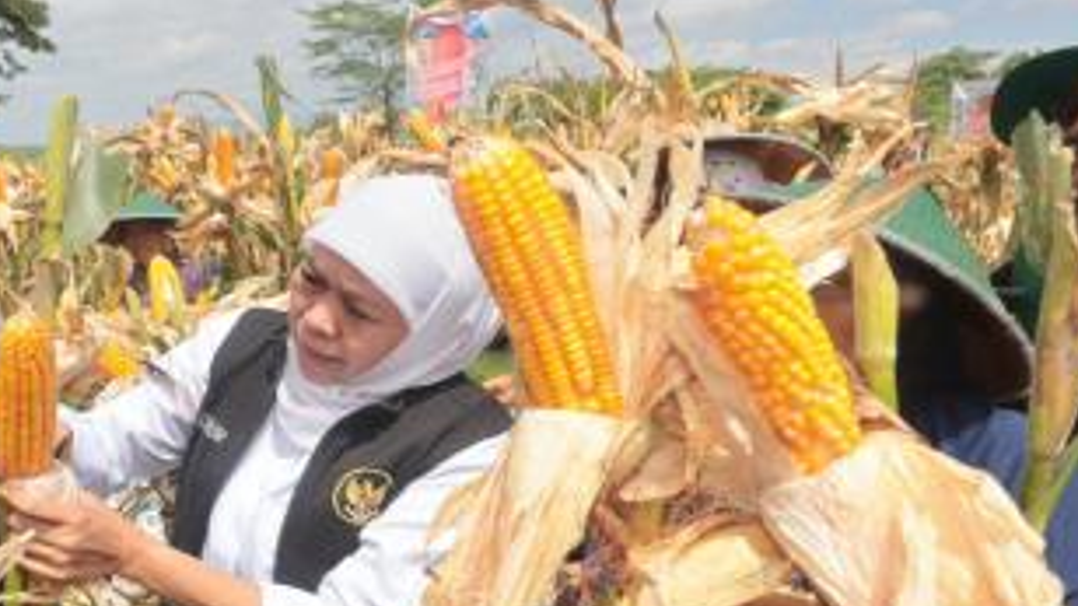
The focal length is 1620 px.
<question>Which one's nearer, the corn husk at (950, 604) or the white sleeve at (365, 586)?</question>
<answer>The corn husk, it seems.</answer>
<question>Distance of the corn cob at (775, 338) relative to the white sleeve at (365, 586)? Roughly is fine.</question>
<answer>Estimated: 729 mm.</answer>
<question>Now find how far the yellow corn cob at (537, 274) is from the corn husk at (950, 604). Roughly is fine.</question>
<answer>Looks like 335 mm.</answer>
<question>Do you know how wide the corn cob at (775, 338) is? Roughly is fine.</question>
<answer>Roughly 54 mm.</answer>
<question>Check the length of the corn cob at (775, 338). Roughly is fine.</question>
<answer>That's around 160 mm.</answer>
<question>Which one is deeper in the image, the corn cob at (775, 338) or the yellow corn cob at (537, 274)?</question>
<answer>It would be the yellow corn cob.</answer>
